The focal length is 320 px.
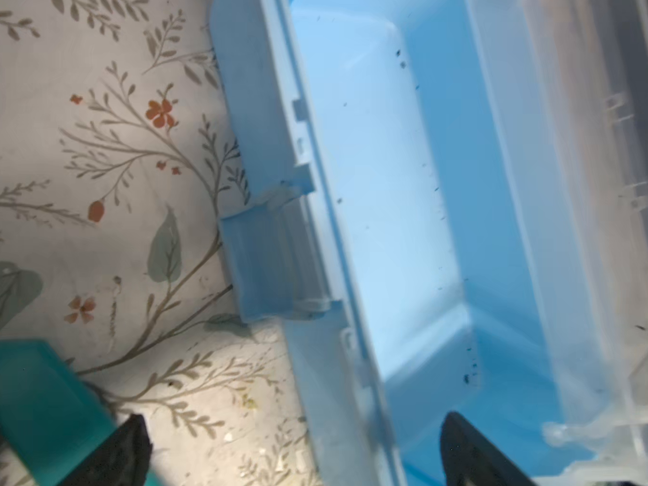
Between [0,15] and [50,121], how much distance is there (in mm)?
41

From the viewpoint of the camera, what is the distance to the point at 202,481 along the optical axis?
13.7cm

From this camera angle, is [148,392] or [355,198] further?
[355,198]

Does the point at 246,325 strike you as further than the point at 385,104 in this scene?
No

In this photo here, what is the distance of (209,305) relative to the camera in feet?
0.482

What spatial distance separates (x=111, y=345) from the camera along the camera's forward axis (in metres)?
0.124

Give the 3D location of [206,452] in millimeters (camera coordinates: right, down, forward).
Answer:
(-53, 88, 139)

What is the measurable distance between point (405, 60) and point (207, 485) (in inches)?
10.15

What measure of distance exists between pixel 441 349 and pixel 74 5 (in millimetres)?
260

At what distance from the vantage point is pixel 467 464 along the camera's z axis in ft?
0.272

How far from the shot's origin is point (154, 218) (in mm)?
138

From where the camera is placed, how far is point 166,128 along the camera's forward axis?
144 mm

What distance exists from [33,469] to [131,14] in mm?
177

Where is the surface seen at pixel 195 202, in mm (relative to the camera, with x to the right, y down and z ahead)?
(-61, -18, 148)

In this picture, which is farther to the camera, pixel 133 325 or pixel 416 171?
pixel 416 171

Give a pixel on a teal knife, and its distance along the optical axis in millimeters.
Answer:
(33,392), 103 millimeters

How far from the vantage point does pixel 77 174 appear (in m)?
0.124

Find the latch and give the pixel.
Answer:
(266, 263)

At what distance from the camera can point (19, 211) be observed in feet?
0.369
